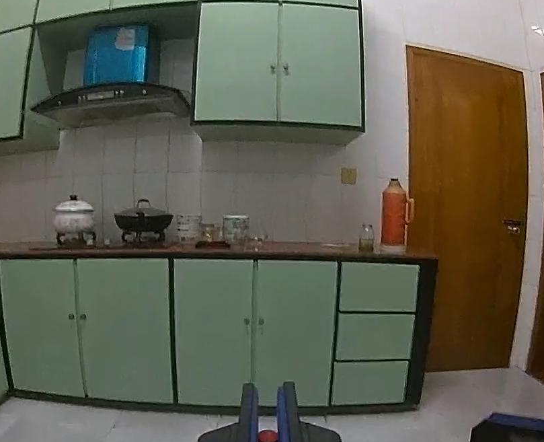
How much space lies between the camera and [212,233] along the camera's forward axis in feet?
6.330

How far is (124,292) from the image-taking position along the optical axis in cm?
175.9

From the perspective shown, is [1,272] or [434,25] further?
[434,25]

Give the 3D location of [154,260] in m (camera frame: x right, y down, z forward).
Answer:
(-0.517, 0.163, 1.758)

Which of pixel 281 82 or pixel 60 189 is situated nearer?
pixel 281 82

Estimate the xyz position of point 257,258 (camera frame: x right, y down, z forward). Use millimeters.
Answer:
(-61, 159, 1770)

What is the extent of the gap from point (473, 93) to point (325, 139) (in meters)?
1.106

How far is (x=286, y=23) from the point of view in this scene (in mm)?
1844

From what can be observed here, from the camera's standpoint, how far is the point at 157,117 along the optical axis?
90.01 inches

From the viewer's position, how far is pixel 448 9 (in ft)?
7.670

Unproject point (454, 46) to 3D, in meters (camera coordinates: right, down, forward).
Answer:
(1.174, -1.185, 2.346)

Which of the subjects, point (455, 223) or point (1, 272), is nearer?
point (1, 272)

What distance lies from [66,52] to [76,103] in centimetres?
73.0

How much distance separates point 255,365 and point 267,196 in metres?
0.951

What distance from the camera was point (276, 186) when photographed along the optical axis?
231.3 centimetres

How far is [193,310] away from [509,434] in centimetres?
171.8

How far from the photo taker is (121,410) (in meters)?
1.766

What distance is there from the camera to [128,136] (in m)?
2.283

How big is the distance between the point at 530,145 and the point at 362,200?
1.288 m

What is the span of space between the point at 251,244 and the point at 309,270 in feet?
1.074

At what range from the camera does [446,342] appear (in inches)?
94.12
